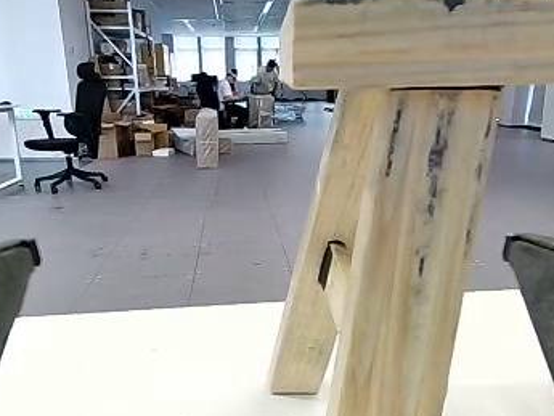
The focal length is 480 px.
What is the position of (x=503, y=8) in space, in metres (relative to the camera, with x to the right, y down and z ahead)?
(0.053, -0.046, 0.113)

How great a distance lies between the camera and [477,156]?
0.13 metres

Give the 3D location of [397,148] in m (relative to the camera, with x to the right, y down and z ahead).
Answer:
(0.031, -0.015, 0.126)

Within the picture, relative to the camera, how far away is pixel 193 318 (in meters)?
0.44

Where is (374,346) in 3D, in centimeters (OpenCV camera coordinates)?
(2.8, 4.0, 13.6)

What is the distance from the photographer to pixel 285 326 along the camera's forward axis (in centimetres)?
30.7

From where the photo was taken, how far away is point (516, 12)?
0.11m

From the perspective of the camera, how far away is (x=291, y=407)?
1.053 ft

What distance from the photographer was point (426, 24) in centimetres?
11.2

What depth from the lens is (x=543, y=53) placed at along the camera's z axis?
0.378 feet

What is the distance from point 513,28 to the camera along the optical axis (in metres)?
0.11

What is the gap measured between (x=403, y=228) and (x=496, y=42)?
50 millimetres

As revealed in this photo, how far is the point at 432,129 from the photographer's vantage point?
0.408 ft
